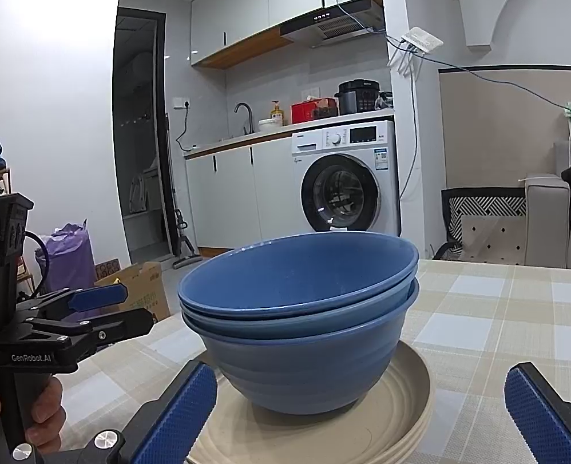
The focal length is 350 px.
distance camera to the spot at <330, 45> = 103 inches.
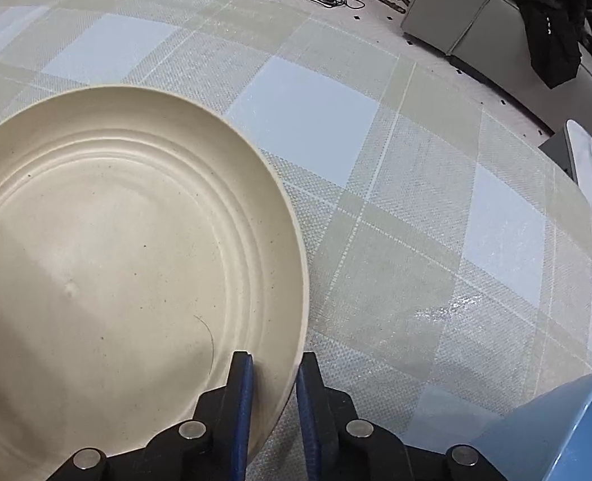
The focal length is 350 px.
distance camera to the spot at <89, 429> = 5 inches.
